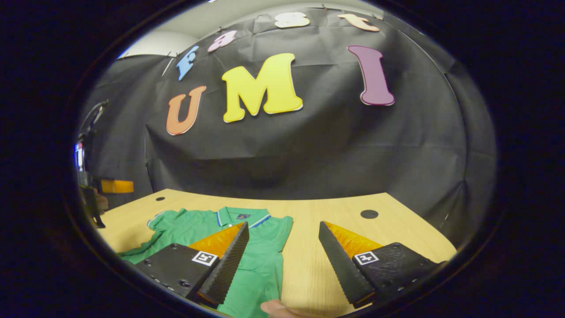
The Euclidean distance from the surface at <336, 143> to the shirt at <198, 227> measures 52.6 cm.
Relative to the camera, the shirt at <198, 227> sits at a depth of 30.1 cm.
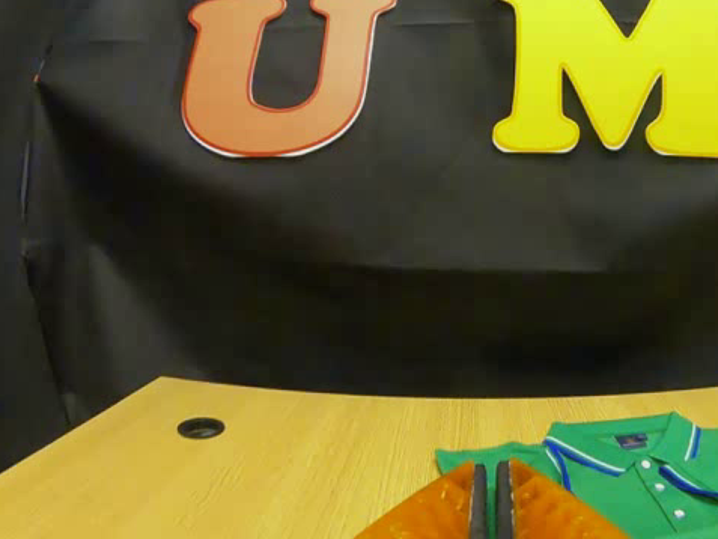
The Euclidean distance from the wooden bench at <139, 535> to the surface at <280, 532> measures 11.6 cm.
Relative to the camera, the wooden bench at <139, 535> sits at a depth of 29.1 cm.
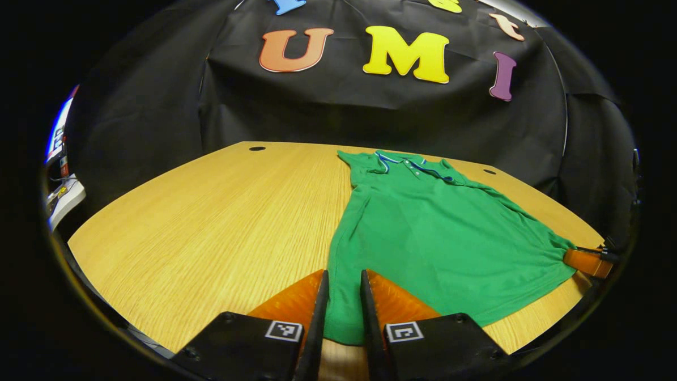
The Euclidean distance from the collar at <412, 165> to the surface at <435, 130> measures 32.6 cm.
Relative to the camera, the surface at <397, 142> sits at a depth of 65.6 cm.
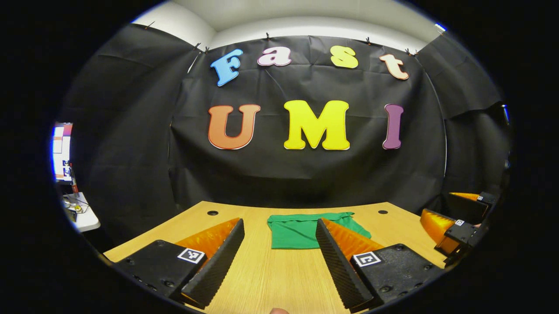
The Euclidean distance from the surface at <390, 205> to the surface at <300, 130> measures 68.0 cm.
Relative to the camera, the surface at <180, 158> sits at a depth of 70.9 cm.
